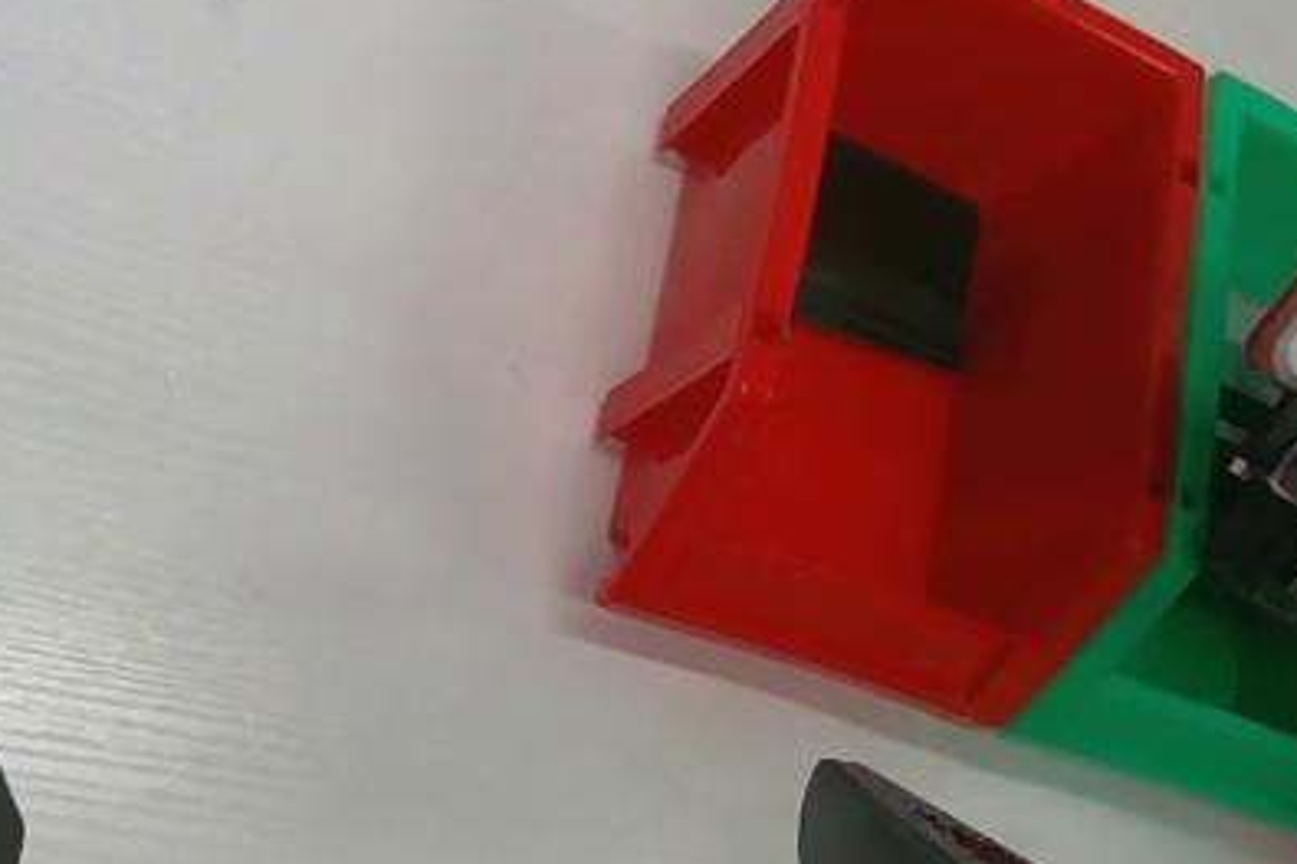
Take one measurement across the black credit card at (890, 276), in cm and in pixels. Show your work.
Actual size ≈ 5.3 cm
Edges: (877, 342), (912, 171)
Apparent size = √((912 − 877)² + (342 − 171)²) = 175 px
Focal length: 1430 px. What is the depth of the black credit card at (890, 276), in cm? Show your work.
Depth = focal length × actual size / apparent size = 1430 × 5.3 / 175 = 43.3 cm
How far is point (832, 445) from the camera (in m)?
0.404
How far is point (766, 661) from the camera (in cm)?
38.6
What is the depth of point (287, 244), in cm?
35.5
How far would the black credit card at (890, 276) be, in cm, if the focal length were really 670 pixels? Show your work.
Depth = focal length × actual size / apparent size = 670 × 5.3 / 175 = 20.3 cm
